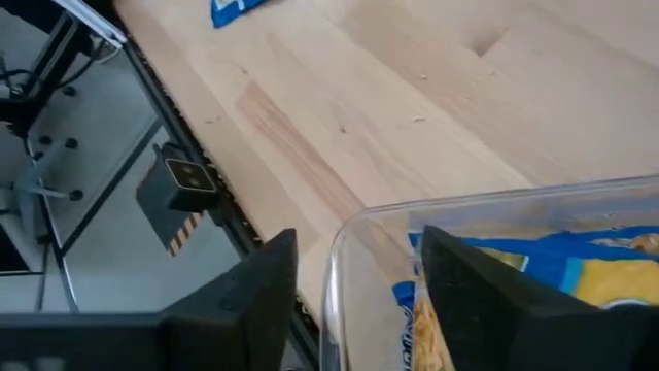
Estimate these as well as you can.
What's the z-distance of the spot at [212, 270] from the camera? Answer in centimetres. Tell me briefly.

About 142.4 centimeters.

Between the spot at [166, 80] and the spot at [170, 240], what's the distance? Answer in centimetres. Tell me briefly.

Around 133.0 centimeters, point to point.

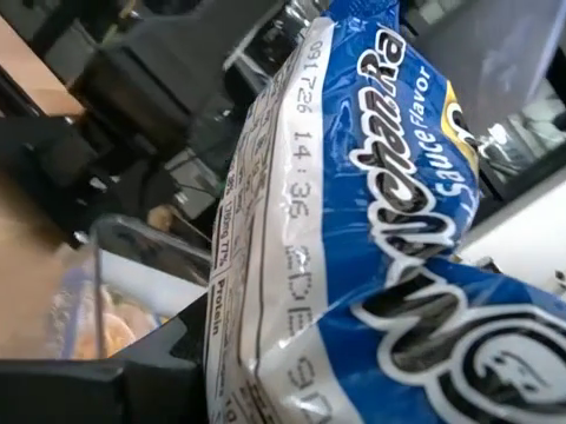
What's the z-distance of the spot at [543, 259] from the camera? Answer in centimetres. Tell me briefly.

About 265.2 centimeters.

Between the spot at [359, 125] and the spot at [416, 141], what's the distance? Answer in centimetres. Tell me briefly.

Around 1.4 centimeters, point to point.

